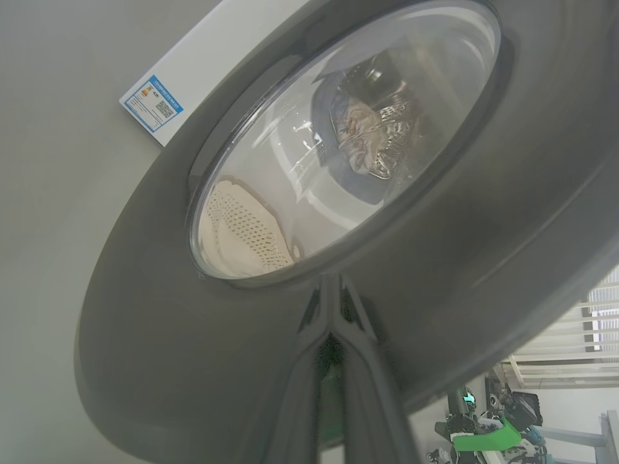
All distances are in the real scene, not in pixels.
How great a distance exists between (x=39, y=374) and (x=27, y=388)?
0.072 ft

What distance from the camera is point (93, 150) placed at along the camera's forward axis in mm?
605

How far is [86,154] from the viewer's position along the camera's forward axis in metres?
0.594

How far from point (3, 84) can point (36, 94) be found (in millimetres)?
44

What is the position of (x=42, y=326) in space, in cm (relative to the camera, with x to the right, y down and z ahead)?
(-38.1, 13.5, 46.6)

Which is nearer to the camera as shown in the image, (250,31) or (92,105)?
(250,31)

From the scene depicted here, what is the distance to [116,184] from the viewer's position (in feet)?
2.040

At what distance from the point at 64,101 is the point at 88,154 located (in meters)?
0.099

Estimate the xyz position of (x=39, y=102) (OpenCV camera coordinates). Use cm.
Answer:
(-44.6, -21.5, 55.3)

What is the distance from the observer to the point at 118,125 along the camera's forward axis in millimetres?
661

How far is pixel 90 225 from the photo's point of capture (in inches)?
22.21

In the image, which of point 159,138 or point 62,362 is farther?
point 159,138

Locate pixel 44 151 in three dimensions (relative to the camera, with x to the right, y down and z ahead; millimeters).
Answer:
(-425, -129, 538)

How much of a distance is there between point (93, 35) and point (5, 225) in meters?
0.423

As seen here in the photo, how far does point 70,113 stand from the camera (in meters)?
0.590

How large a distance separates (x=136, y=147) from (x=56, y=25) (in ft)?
0.803

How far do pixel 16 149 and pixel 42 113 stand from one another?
84mm

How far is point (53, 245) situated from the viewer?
20.06 inches

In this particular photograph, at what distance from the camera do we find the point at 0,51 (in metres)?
0.522

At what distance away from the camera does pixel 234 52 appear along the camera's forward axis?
500mm
